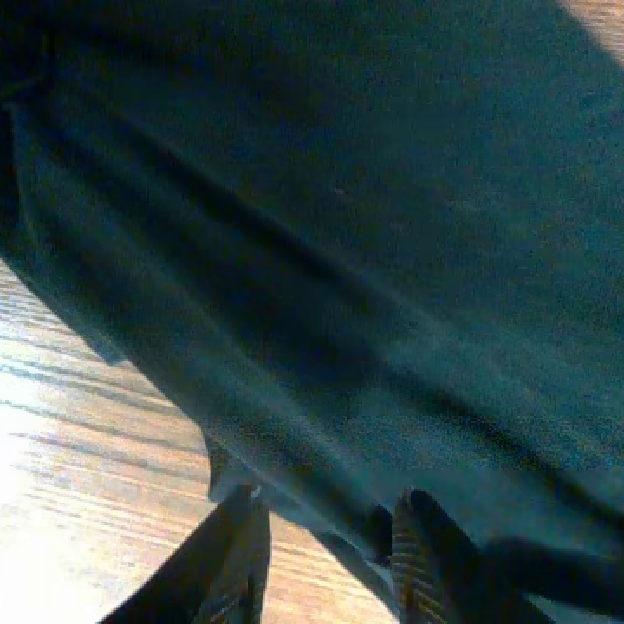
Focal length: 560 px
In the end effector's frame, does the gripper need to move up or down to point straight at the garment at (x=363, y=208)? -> up
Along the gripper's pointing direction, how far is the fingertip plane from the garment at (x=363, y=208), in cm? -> 6.9
